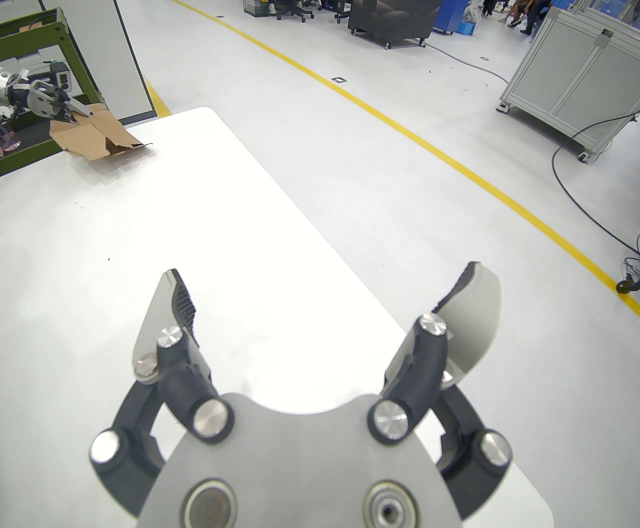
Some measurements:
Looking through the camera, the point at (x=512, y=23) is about 4.3 m away.
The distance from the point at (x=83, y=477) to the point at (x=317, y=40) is 3.7 m.
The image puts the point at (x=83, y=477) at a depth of 0.2 m.
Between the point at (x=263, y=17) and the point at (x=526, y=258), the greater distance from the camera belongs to the point at (x=263, y=17).
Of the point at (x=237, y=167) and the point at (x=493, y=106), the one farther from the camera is the point at (x=493, y=106).
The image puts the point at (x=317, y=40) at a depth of 2.7 m.
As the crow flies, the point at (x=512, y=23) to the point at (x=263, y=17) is 5.3 m.
